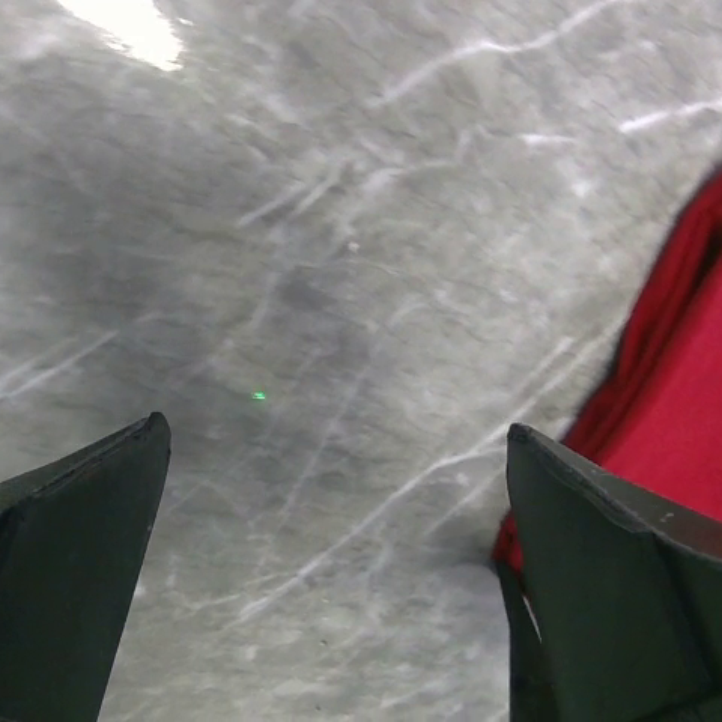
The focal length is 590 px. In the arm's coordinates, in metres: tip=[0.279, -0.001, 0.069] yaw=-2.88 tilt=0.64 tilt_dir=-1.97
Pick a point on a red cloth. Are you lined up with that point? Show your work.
Red cloth: pixel (716, 409)
Going straight down, the gripper lands at: (268, 354)
Gap right in the picture ≈ 0.194 m
Gap up in the picture ≈ -0.043 m
Picture right, in the arm's axes = (cos(yaw), sin(yaw)) = (cos(-2.88), sin(-2.88)) = (-0.966, -0.259)
Picture up, in the arm's axes = (-sin(yaw), cos(yaw)) = (0.259, -0.966)
Move = gap right · picture right + gap up · picture up = 0.194 · (-0.966, -0.259) + (-0.043) · (0.259, -0.966) = (-0.199, -0.009) m
New position = tip + move = (0.279, -0.001) + (-0.199, -0.009) = (0.080, -0.010) m
Length of the move = √((-0.199)² + (-0.009)²) = 0.199 m
Lined up (within 0.02 m)? 0.199 ≥ 0.02, so no
